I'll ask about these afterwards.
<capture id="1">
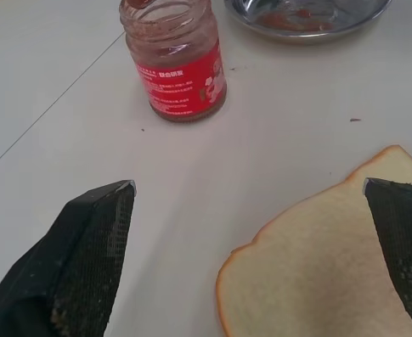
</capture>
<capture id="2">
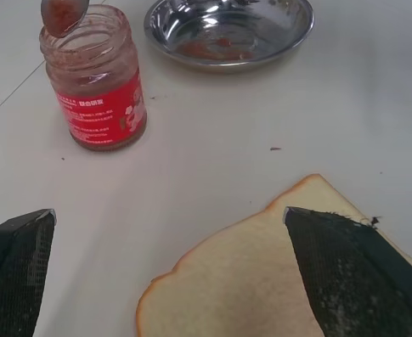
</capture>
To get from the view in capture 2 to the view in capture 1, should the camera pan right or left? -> left
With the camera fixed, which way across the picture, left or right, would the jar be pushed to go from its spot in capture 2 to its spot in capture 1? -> right
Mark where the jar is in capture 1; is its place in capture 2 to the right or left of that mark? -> left
